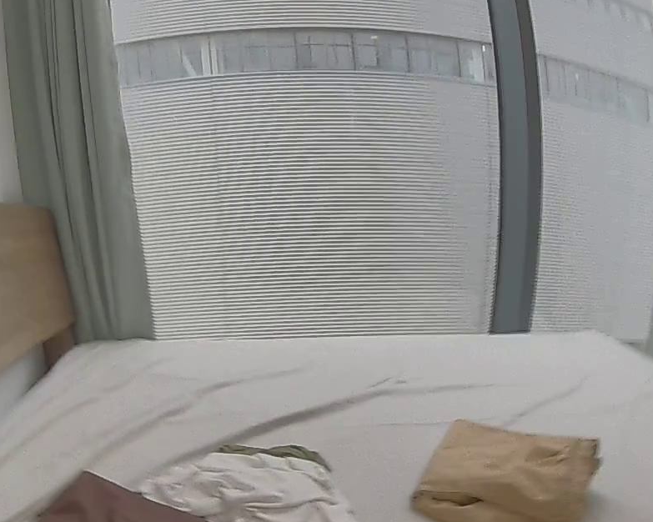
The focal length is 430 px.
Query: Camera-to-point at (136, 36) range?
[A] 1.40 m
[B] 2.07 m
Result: [A]
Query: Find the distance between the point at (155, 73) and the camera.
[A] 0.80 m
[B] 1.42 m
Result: [B]
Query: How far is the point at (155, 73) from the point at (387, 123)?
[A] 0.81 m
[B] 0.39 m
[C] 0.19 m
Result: [A]
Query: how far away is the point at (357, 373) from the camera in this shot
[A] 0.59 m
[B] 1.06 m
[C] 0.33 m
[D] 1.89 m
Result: [B]
